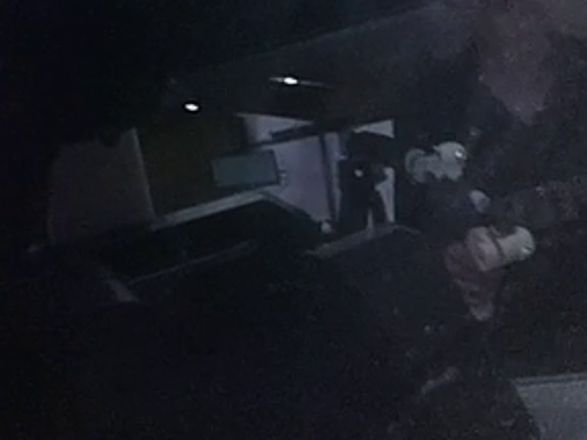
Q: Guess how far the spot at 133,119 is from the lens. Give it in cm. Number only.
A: 4.5
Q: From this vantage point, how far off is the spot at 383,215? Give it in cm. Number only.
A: 5.1
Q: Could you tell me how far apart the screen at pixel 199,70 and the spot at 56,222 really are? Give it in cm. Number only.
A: 1.4
